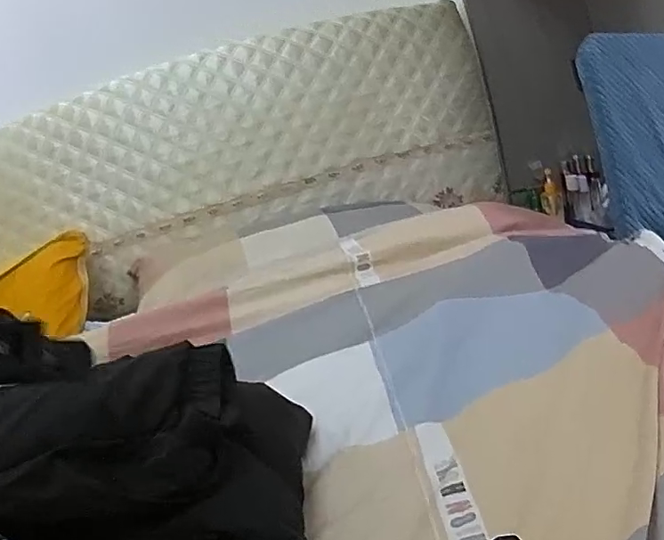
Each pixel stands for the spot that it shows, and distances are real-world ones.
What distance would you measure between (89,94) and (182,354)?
3.163 feet

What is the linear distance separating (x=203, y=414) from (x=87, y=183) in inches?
37.59

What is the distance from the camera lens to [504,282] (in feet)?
2.27

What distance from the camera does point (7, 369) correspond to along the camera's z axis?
0.15 meters

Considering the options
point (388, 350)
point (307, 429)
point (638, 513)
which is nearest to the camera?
point (638, 513)

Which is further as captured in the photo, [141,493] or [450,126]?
[450,126]

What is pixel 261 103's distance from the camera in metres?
1.16

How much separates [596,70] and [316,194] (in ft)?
2.14

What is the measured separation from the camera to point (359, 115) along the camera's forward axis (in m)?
1.20

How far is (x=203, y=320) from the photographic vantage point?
77.8cm

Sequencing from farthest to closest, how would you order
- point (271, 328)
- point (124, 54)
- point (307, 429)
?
point (124, 54), point (271, 328), point (307, 429)

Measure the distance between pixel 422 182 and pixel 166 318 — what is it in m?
0.70

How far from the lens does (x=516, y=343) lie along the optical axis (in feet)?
1.82

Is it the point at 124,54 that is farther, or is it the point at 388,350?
the point at 124,54

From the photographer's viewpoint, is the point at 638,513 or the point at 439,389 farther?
the point at 439,389

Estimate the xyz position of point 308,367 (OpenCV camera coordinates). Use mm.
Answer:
(-26, 108, 601)

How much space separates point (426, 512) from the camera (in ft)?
1.20

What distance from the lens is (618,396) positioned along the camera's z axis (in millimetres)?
422

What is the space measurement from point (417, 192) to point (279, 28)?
50.2 cm

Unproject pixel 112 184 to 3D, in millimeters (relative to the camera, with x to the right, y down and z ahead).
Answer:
(-474, -204, 1135)

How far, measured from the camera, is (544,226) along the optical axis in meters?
0.91

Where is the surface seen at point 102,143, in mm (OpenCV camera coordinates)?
(-492, -300, 1120)

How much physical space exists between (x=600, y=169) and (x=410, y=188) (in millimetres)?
567
